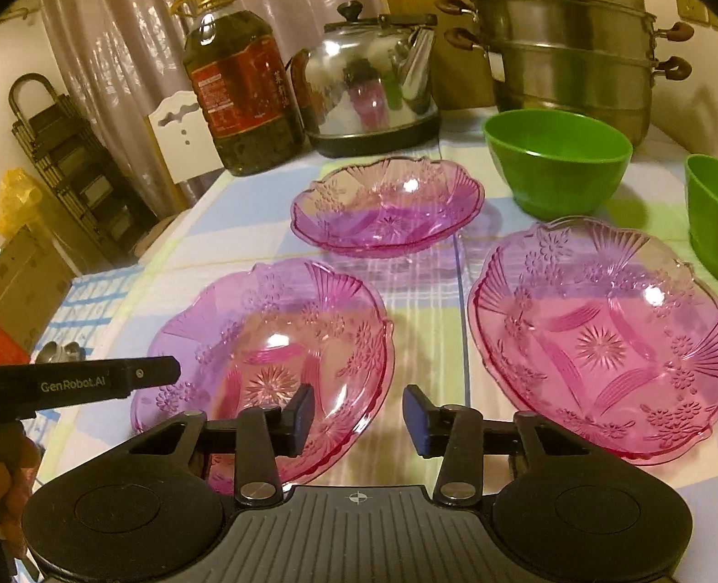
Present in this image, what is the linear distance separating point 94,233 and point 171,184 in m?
0.732

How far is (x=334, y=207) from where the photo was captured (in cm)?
36.9

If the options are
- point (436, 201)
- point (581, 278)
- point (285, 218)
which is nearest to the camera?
point (581, 278)

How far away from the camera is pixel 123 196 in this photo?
189.0cm

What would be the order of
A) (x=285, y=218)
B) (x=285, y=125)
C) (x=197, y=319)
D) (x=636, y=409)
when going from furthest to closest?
1. (x=285, y=125)
2. (x=285, y=218)
3. (x=197, y=319)
4. (x=636, y=409)

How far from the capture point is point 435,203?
0.349 m

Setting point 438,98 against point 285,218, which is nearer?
point 285,218

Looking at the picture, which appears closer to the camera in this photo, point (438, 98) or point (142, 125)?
point (438, 98)

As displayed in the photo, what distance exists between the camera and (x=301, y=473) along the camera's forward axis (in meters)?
0.144

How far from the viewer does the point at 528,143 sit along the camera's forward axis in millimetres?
324

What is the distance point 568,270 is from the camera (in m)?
0.220

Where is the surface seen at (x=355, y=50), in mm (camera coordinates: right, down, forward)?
(-3, -340, 392)

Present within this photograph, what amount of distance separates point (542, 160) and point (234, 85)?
0.449 m

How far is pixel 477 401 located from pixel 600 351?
3.67 inches

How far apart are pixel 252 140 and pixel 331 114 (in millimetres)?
142

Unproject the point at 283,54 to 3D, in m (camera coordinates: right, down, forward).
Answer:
(-0.335, -1.084, 1.250)

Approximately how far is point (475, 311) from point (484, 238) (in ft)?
0.443

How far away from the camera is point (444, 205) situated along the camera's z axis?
33.9 cm

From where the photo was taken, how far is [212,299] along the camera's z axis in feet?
0.867

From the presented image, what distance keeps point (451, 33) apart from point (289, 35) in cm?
115.8

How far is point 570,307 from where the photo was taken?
0.212 metres

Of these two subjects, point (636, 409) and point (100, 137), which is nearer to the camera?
point (636, 409)

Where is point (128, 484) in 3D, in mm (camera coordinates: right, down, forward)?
(-45, 37, 47)
